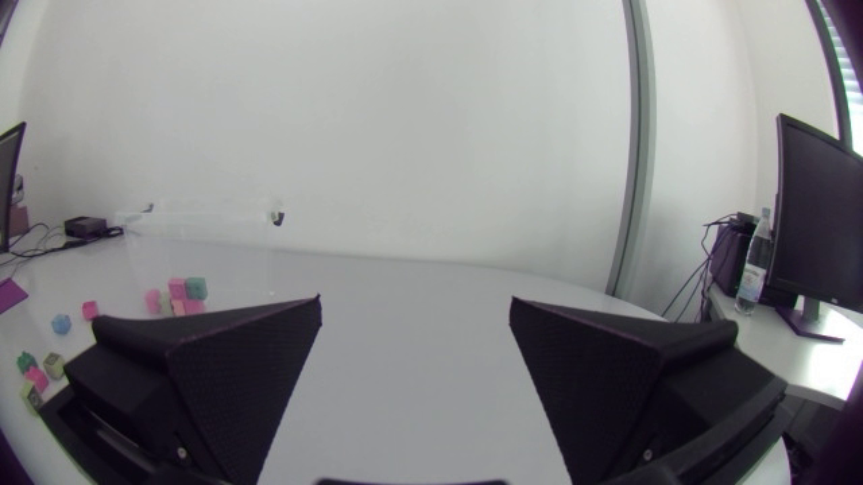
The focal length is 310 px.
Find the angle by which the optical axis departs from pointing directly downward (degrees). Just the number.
76
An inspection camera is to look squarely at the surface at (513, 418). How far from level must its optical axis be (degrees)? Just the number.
90
